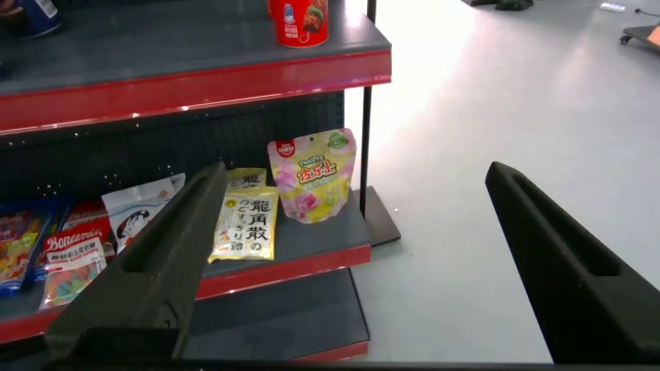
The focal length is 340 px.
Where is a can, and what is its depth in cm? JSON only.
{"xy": [299, 14], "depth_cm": 38.4}
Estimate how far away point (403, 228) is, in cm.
144.6
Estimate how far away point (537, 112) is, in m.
2.066
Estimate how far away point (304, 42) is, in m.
0.409
